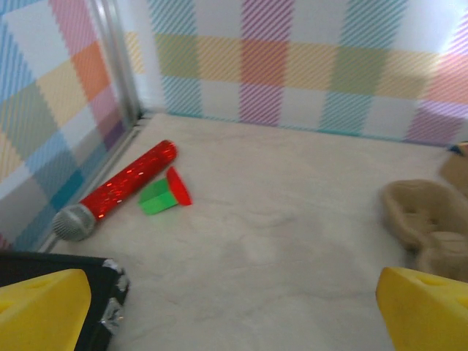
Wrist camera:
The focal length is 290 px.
Ignoring sideways offset, the brown pulp carrier near column 428, row 222 is ahead of the fingertips along the tool axis by 10.6 inches.
The red microphone near column 121, row 191 lies ahead of the gripper tips, along the gripper axis, by 12.4 inches.
The lateral move that lines the hand up with the brown pulp carrier near column 428, row 222 is 11.3 inches right.
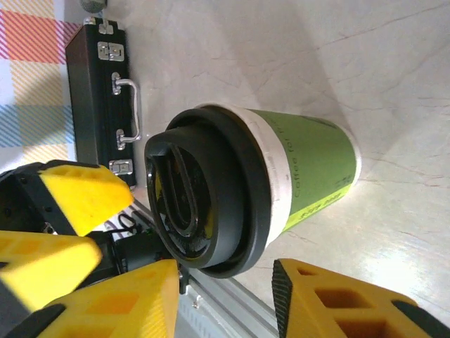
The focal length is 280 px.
Ignoring sideways offset, the cup near column 301, row 176 is ahead of the fingertips along the tool axis by 1.9 inches.
The lateral move that lines the hand up with the cup near column 301, row 176 is 1.4 inches right.
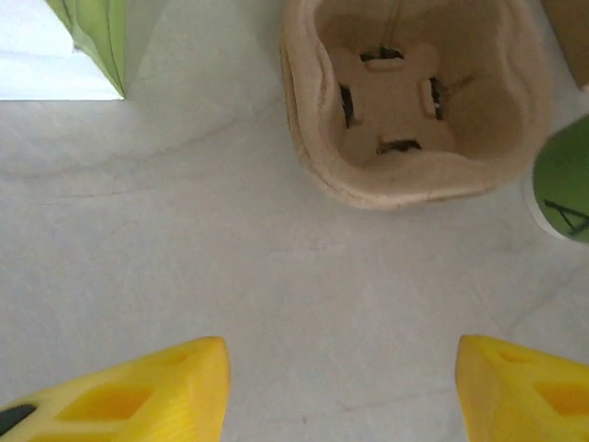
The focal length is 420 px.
Ignoring sideways offset, the carrier is ahead of the fingertips along the tool axis by 5.4 inches.
The lateral move that lines the hand up with the carrier is 1.5 inches right.
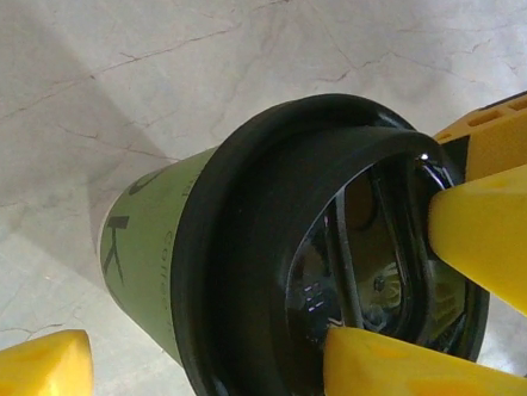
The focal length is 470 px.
Ignoring sideways offset, the black lid near column 304, row 272 is ahead of the fingertips along the tool axis by 0.4 inches.
The lateral move that lines the hand up with the black lid near column 304, row 272 is 0.8 inches right.
